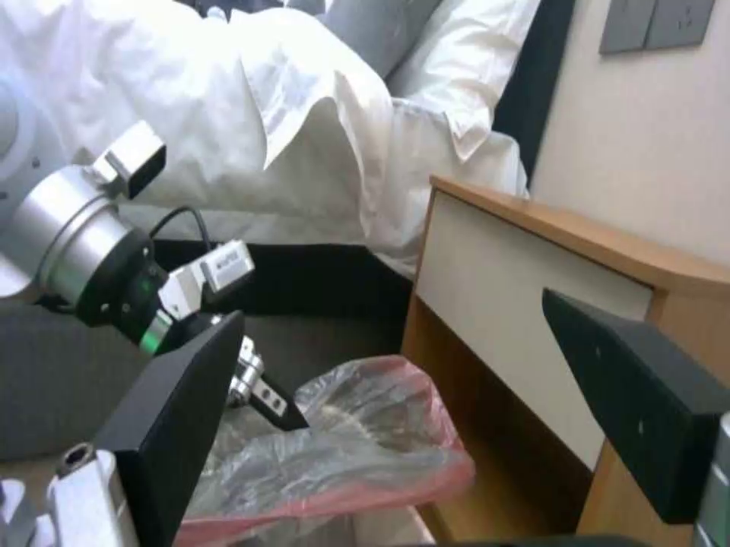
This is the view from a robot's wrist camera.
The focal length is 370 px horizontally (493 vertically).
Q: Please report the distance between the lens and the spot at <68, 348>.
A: 56.4 cm from the camera.
